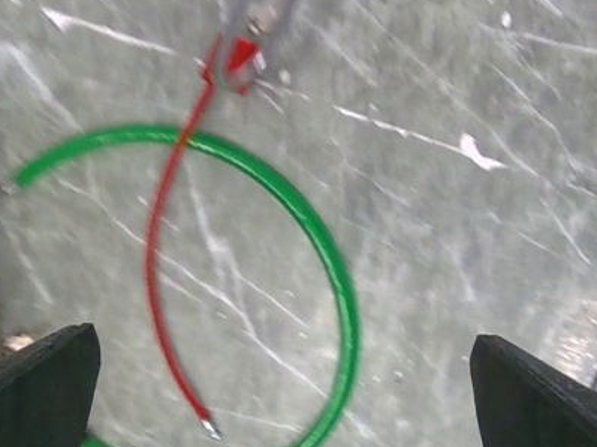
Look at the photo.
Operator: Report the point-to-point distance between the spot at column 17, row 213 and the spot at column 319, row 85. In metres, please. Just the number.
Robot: 0.233
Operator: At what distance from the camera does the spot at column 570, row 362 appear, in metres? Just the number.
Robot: 0.405
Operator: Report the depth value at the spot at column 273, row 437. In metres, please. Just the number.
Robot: 0.439
